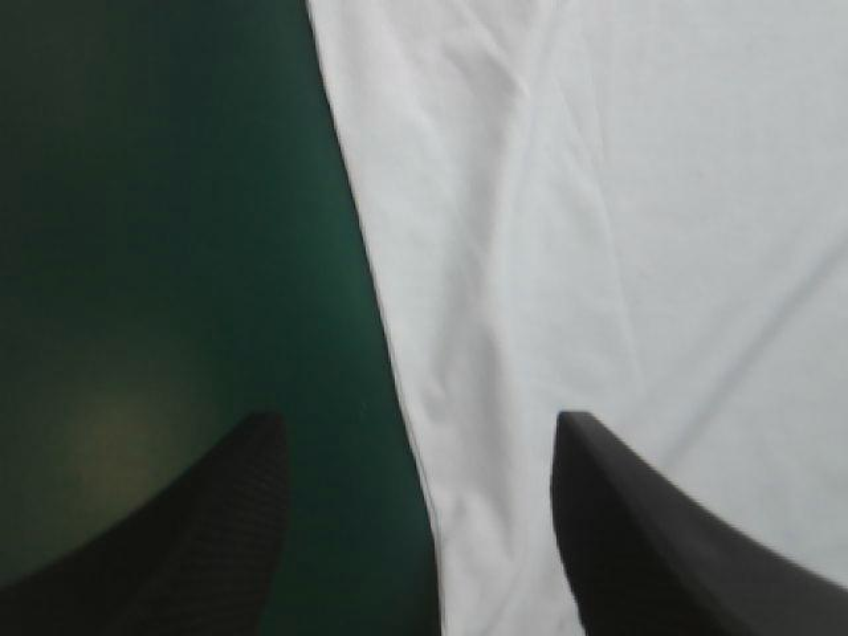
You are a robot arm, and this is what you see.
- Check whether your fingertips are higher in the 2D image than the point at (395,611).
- yes
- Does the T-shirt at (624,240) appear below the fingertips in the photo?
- no
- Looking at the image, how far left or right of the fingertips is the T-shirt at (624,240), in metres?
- right by 0.097 metres
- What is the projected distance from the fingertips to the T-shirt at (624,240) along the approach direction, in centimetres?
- 19.3 centimetres
